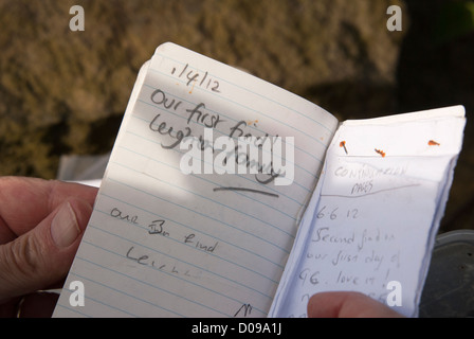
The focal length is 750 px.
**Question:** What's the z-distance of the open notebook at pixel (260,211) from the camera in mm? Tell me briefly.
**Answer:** 279 millimeters.

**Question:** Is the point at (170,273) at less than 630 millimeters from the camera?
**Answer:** yep

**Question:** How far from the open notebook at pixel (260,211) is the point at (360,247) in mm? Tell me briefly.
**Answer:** Straight line: 40 millimeters.

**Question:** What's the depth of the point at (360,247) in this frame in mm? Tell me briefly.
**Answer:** 262 millimeters or so.

